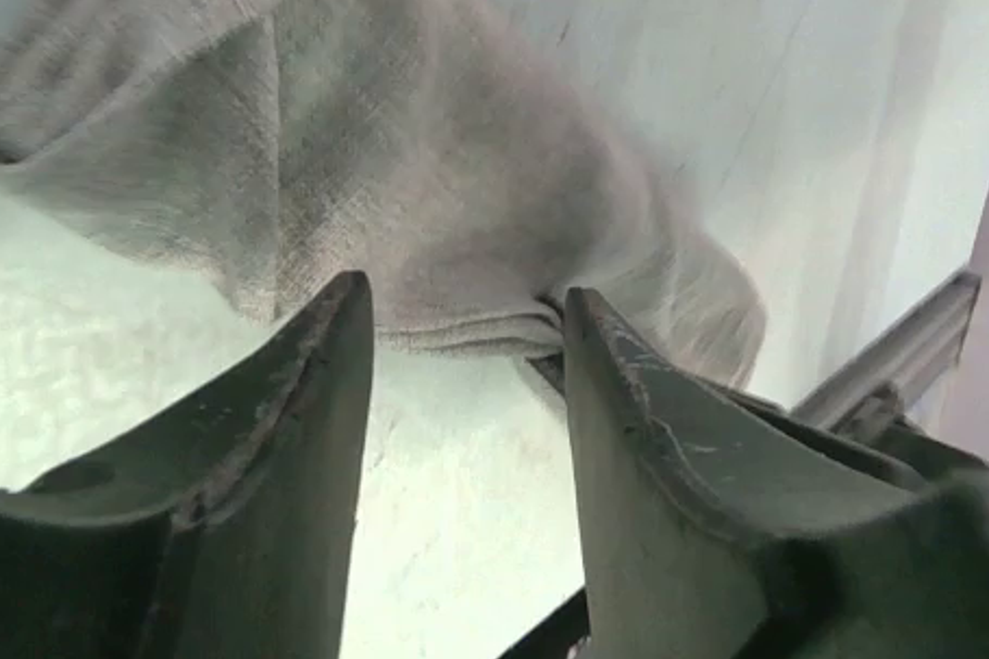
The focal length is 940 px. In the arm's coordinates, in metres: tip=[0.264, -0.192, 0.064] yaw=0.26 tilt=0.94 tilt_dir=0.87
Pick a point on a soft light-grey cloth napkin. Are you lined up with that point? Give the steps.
Soft light-grey cloth napkin: at (268, 103)
Where the gripper would land if it went straight down: (249, 209)
Error right in the picture ≈ 0.006 m
Error up in the picture ≈ 0.021 m
Picture right, in the arm's axes = (cos(yaw), sin(yaw)) = (cos(0.26), sin(0.26)) = (0.966, 0.257)
Picture up, in the arm's axes = (-sin(yaw), cos(yaw)) = (-0.257, 0.966)
Move = error right × picture right + error up × picture up = 0.006 × (0.966, 0.257) + 0.021 × (-0.257, 0.966) = (0.000, 0.022) m
Target = tip + move = (0.264, -0.192) + (0.000, 0.022) = (0.264, -0.170) m
Distance to move = √(0.000² + 0.022²) = 0.022 m
Lined up (within 0.02 m)? 0.022 ≥ 0.02, so no
